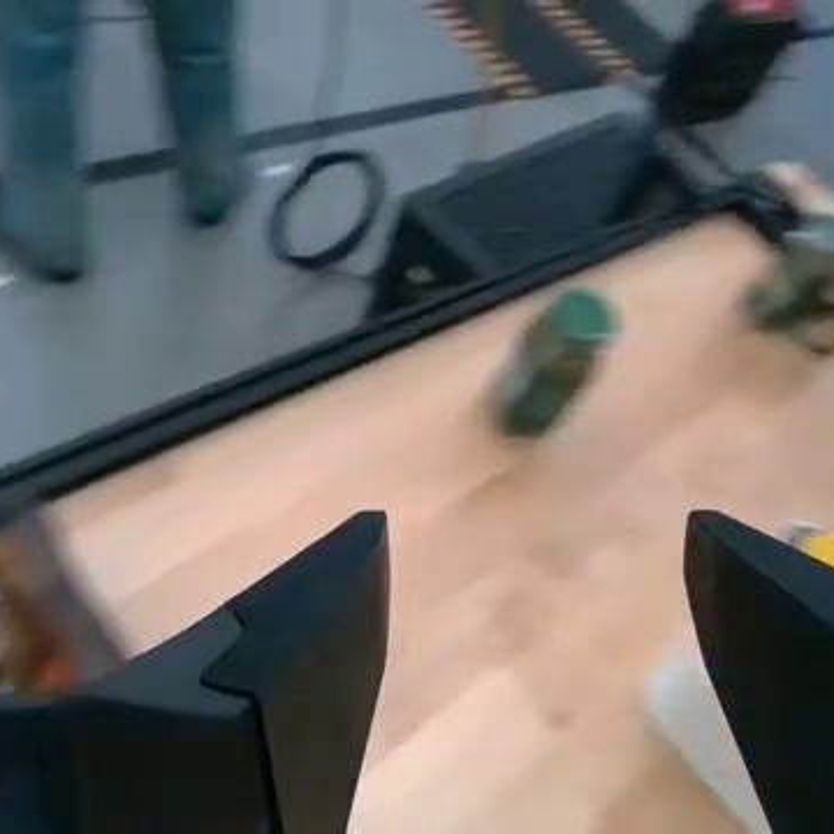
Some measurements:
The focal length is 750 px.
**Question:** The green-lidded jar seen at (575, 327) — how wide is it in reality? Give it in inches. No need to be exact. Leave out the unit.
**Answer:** 2

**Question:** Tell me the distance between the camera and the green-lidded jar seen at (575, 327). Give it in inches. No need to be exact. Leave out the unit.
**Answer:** 17

